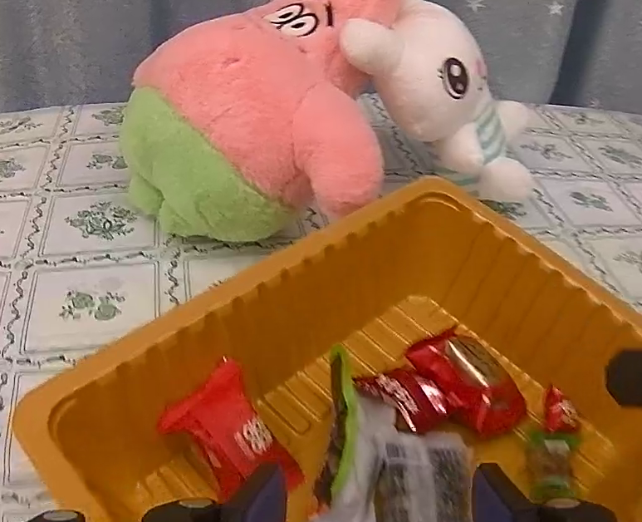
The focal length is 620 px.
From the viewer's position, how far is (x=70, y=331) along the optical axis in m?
0.34

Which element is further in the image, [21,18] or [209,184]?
[21,18]

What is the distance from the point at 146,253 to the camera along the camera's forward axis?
400 millimetres

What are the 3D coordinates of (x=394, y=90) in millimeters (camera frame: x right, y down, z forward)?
(47, -116, 406)

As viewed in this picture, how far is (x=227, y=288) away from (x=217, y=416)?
5.8 centimetres

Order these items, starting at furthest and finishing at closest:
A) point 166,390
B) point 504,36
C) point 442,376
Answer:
point 504,36 → point 442,376 → point 166,390

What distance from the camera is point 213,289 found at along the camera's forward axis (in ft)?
0.92

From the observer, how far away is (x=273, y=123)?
13.87 inches

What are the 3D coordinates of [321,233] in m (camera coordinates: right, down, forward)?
(0.000, -0.014, 0.316)

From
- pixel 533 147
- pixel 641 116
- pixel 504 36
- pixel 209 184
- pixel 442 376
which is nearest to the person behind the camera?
pixel 442 376

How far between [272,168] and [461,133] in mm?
156

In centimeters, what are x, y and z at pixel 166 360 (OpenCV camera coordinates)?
(-6.7, 4.2, 26.0)

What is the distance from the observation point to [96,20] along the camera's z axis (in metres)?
0.69

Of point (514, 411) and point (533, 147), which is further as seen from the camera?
point (533, 147)

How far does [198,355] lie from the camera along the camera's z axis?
0.27 m

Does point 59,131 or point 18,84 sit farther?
point 18,84

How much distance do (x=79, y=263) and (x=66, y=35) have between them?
0.45 metres

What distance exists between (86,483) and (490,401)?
0.630 feet

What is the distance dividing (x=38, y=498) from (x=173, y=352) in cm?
10.1

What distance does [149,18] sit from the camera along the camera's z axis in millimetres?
711

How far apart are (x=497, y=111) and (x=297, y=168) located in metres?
0.22

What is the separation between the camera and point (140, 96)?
375 mm

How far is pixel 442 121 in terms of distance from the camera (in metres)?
0.41
